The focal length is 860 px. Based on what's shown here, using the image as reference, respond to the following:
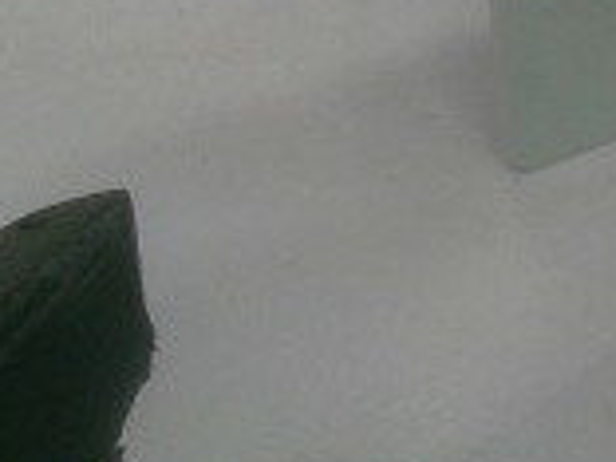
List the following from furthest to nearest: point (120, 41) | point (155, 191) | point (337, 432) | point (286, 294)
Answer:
point (120, 41), point (155, 191), point (286, 294), point (337, 432)

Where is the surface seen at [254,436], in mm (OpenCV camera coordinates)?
(-9, 39, 170)

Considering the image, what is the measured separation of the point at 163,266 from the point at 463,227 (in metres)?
0.069

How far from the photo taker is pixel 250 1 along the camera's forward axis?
0.869 ft

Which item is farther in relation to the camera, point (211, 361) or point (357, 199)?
point (357, 199)

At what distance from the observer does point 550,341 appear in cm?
17.9

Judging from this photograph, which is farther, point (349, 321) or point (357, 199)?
point (357, 199)

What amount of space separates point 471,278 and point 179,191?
7.3cm

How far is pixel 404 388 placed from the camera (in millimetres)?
174

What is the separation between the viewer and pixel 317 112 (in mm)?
230

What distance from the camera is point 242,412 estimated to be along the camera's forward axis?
17.3cm

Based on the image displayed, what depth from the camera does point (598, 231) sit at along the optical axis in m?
0.199

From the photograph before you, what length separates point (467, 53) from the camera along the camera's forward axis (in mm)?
245

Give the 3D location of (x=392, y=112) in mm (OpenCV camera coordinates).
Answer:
(23, -32, 229)

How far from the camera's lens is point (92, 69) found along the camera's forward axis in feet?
0.800

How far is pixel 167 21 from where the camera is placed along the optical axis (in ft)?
0.847

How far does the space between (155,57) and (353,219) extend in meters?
0.082

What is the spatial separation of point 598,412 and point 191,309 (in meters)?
0.087

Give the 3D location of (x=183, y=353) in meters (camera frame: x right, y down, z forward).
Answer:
(-0.024, 0.025, 0.183)

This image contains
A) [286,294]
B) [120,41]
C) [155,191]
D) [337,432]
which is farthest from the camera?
[120,41]

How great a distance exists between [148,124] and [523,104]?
9.6cm

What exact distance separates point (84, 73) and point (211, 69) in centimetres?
3.4

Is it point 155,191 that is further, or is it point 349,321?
point 155,191
